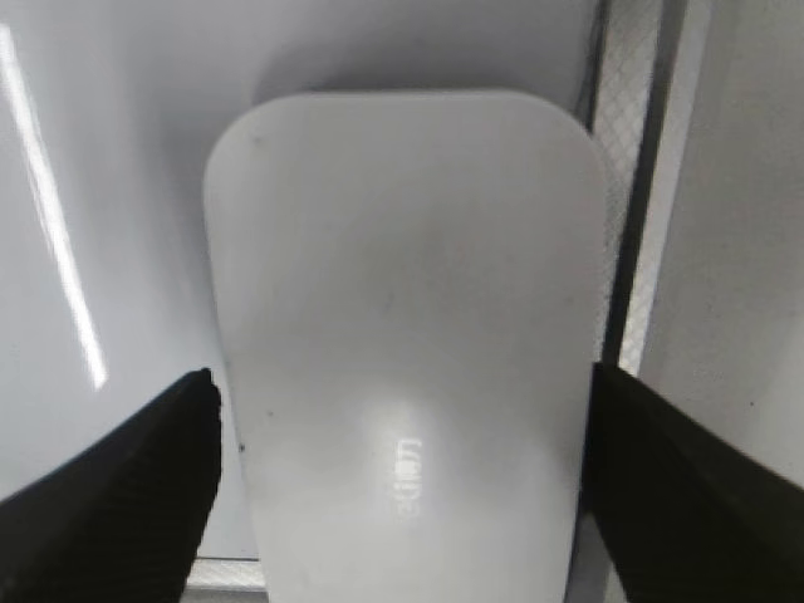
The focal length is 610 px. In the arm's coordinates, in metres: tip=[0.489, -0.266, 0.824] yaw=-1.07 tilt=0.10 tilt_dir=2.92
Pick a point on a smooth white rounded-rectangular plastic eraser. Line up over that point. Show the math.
Smooth white rounded-rectangular plastic eraser: pixel (402, 341)
Going straight down, the gripper lands at: (398, 408)
Gap right in the picture ≈ 0.001 m
Gap up in the picture ≈ 0.021 m
Picture right, in the arm's axes = (cos(yaw), sin(yaw)) = (cos(-1.07), sin(-1.07)) = (0.480, -0.877)
Picture up, in the arm's axes = (-sin(yaw), cos(yaw)) = (0.877, 0.480)
Move = gap right × picture right + gap up × picture up = 0.001 × (0.480, -0.877) + 0.021 × (0.877, 0.480) = (0.019, 0.009) m
New position = tip + move = (0.489, -0.266) + (0.019, 0.009) = (0.508, -0.257) m
Distance to move = √(0.019² + 0.009²) = 0.021 m
Lined up already (within 0.02 m)? 0.021 ≥ 0.02, so no
